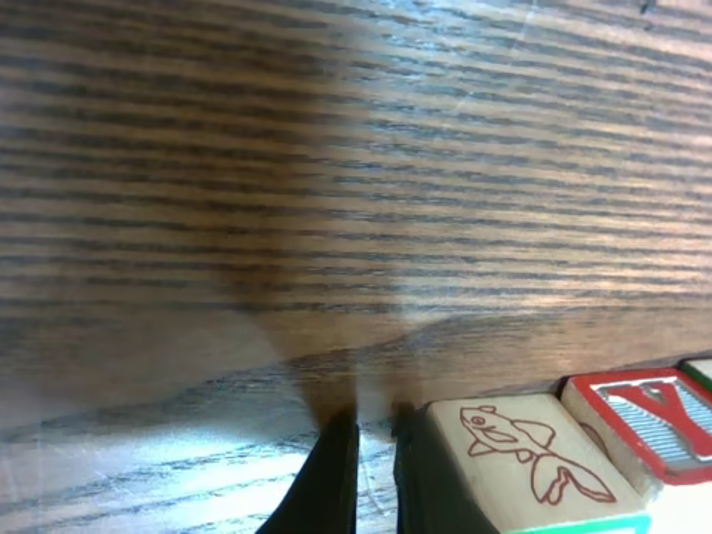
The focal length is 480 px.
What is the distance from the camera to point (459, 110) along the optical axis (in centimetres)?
7.3

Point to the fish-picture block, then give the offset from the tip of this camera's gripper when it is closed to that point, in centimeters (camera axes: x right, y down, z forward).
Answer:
(516, 453), offset (2.7, -0.1, -1.1)

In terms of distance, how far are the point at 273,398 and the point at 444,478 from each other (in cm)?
3.5

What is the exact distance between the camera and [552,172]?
80 millimetres

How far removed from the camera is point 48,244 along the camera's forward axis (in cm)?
7.0

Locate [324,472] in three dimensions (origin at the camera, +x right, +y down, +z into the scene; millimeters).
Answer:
(-5, 30, 69)

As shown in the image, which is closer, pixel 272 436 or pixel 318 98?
pixel 318 98

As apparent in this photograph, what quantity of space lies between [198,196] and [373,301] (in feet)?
0.109

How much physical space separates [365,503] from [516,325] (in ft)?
0.168

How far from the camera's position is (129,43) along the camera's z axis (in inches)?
2.44

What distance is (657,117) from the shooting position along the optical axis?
7.9 centimetres

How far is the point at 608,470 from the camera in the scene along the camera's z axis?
8.1cm

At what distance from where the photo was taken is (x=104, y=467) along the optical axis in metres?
0.088

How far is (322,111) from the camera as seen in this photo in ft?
0.228

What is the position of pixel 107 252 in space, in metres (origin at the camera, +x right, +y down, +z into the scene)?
(-0.037, -0.002, 0.072)

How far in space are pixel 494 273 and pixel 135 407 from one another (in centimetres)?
6.7
